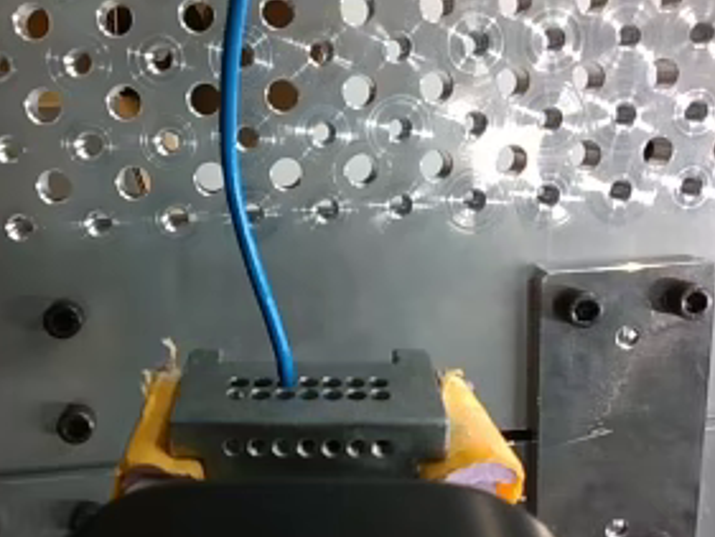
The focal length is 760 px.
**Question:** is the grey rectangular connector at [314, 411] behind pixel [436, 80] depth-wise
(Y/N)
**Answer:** N

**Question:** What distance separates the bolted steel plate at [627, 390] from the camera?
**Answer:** 0.225 m

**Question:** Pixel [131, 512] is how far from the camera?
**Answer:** 0.079 m

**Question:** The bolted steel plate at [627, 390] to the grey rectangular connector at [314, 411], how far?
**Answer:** 0.140 m

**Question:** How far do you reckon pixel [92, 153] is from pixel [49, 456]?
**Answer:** 0.085 m

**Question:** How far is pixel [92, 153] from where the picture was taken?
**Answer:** 0.193 m

